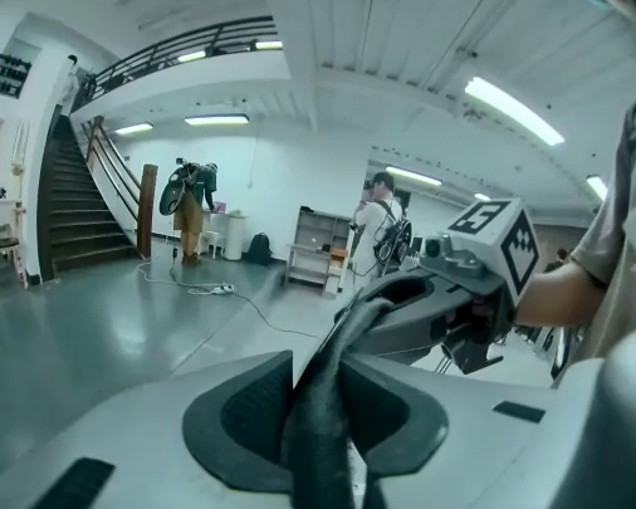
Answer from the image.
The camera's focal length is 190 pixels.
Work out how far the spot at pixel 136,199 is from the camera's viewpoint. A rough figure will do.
2.0 m
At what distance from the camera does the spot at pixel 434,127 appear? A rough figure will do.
2.3 m
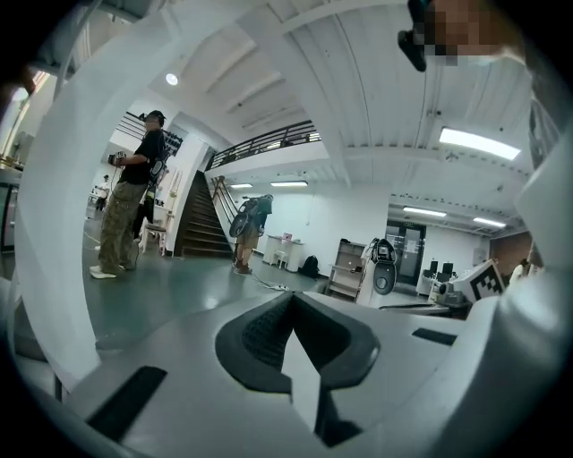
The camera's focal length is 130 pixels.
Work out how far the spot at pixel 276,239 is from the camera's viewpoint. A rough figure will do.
3.6 m
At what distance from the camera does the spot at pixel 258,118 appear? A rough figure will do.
5.7 m
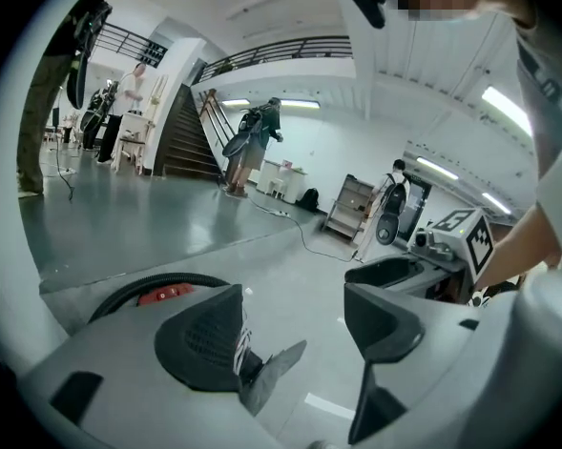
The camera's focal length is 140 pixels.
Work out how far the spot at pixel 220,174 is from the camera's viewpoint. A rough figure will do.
2.8 m
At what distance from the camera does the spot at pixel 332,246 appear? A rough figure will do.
2.3 m
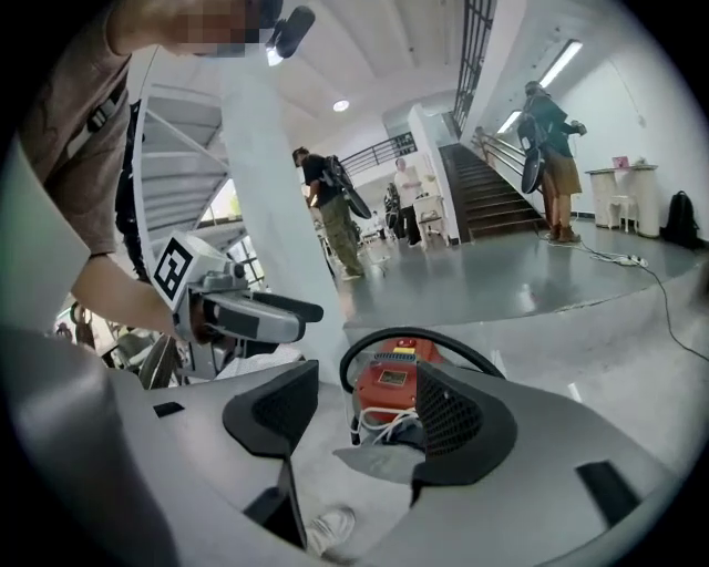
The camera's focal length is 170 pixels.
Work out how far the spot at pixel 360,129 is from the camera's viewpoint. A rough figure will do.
5.1 m
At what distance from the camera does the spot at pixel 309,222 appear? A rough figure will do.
0.8 m
